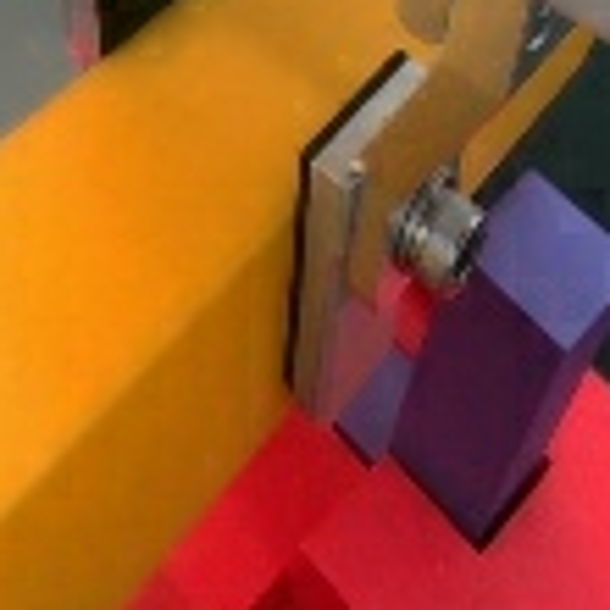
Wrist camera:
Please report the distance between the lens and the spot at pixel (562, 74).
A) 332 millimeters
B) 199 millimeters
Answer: B) 199 millimeters
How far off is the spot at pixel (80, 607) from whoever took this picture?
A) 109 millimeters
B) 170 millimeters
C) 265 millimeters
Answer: A) 109 millimeters
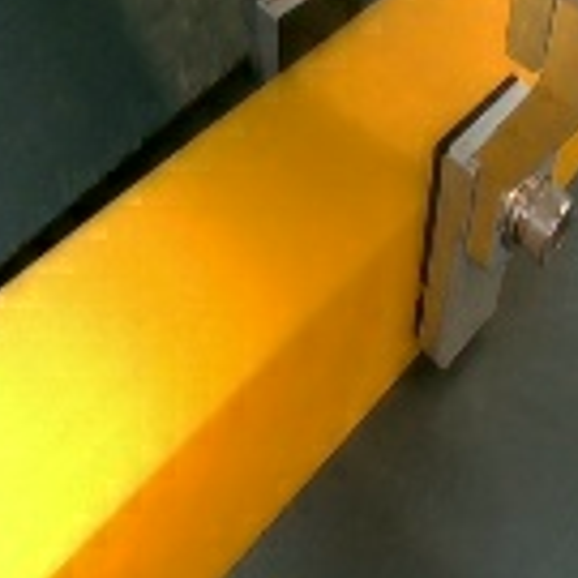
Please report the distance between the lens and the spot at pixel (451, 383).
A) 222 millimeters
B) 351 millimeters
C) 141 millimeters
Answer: C) 141 millimeters
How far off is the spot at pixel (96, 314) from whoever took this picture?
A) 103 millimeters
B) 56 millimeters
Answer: A) 103 millimeters
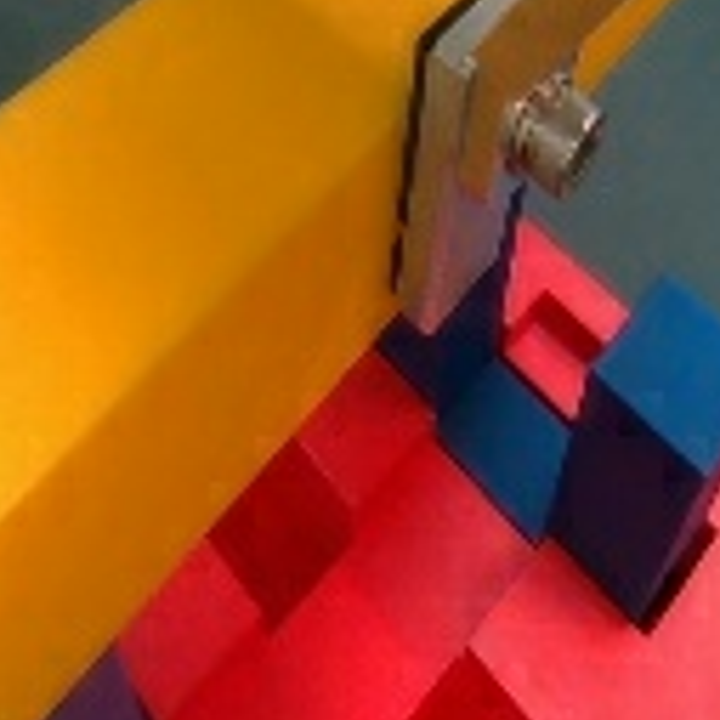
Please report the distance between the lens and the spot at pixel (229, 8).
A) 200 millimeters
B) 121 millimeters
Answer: B) 121 millimeters
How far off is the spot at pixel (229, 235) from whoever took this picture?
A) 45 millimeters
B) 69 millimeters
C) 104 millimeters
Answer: C) 104 millimeters
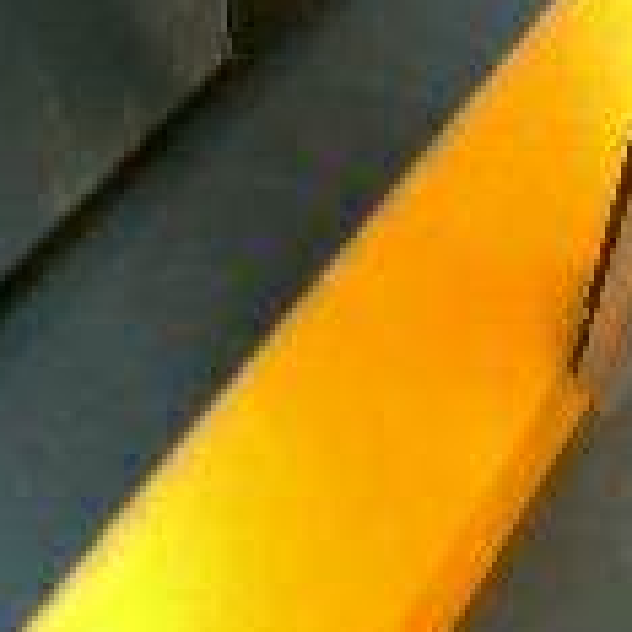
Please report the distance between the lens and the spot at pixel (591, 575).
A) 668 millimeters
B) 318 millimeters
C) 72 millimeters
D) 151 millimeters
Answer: D) 151 millimeters
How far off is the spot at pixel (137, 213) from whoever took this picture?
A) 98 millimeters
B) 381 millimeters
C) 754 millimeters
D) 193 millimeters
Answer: D) 193 millimeters
